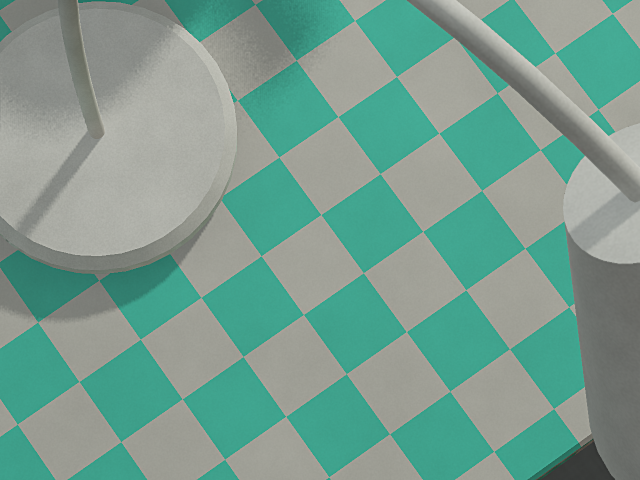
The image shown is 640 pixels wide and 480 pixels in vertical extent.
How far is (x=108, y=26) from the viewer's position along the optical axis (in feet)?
3.313

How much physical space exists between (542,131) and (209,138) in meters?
0.145

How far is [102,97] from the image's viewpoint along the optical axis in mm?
1003

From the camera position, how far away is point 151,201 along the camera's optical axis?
0.993 m

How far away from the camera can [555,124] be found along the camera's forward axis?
54.6cm

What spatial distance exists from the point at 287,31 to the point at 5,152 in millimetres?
135

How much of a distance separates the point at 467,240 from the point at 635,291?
17.89 inches

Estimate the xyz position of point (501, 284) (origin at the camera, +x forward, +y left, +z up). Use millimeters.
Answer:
(1003, -78, -19)

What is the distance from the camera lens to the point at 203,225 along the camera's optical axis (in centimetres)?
100.3

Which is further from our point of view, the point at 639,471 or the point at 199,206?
the point at 199,206

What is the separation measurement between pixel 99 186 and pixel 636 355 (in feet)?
1.509

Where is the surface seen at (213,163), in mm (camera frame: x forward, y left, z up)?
(996, 45, 32)

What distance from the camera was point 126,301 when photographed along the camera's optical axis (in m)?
1.001

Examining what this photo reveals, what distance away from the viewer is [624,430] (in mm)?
598

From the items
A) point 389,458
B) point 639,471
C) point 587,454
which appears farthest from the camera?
point 587,454

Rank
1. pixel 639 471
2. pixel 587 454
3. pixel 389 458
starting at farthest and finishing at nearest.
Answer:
pixel 587 454, pixel 389 458, pixel 639 471

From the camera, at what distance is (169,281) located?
100.3 centimetres

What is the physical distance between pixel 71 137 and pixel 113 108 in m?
0.022

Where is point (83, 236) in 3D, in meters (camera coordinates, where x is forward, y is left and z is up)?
(0.989, 0.100, 0.001)

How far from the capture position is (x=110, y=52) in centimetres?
100.7

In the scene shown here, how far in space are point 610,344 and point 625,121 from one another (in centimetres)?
45.6

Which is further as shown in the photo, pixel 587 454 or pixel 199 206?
pixel 587 454

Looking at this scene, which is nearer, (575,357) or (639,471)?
(639,471)
